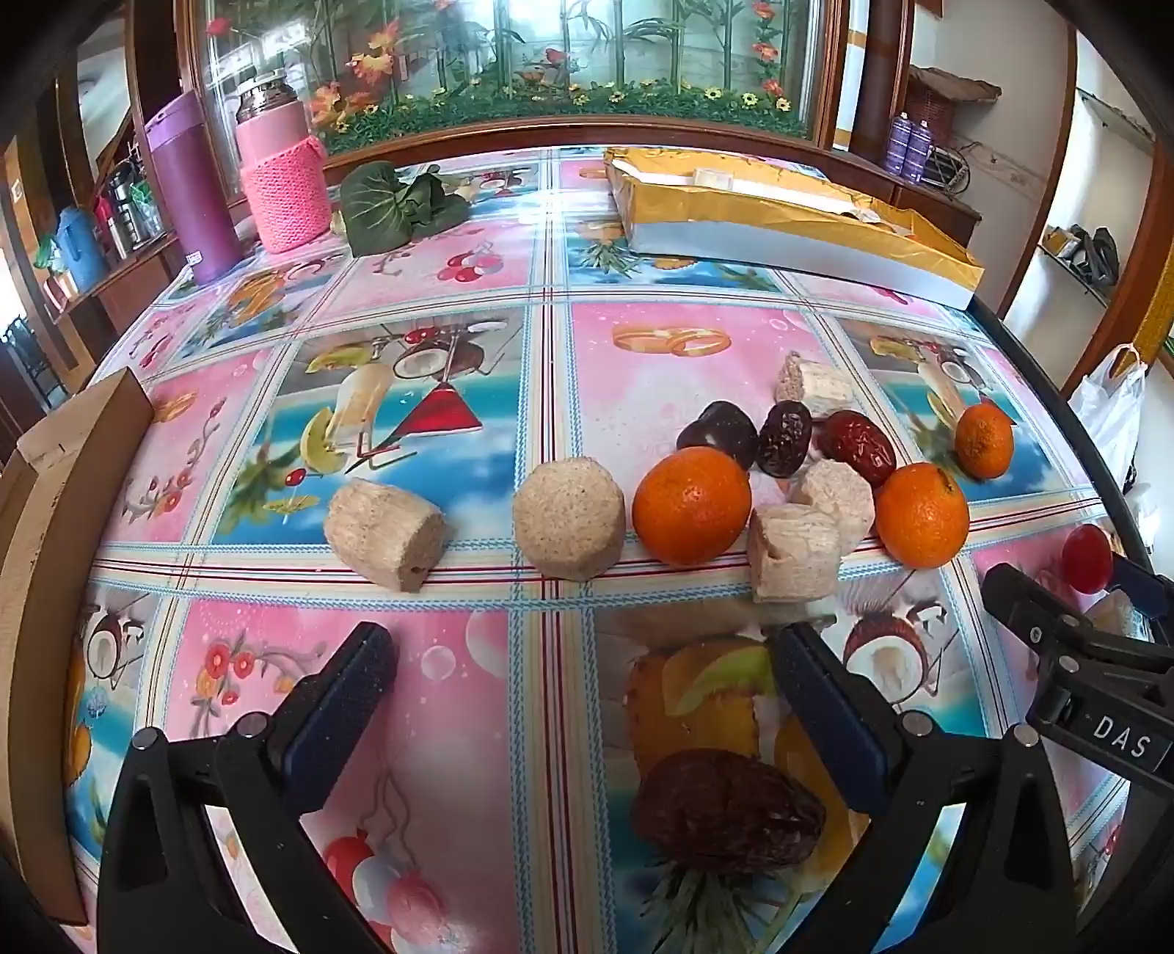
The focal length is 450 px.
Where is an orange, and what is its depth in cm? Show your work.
Pixel: (690, 505)
Edge pixels: (647, 550), (735, 462)
Apparent size = √((735 − 647)² + (550 − 462)²) = 124 px
Physical size ≈ 3.2 cm
Distance = focal length × physical size ÷ apparent size = 450 × 3.2 ÷ 124 = 11.6 cm
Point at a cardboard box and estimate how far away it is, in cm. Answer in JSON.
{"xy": [687, 203], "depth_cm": 20.9}
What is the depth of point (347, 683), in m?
0.082
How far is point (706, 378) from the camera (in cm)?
17.5
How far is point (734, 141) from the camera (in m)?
0.885
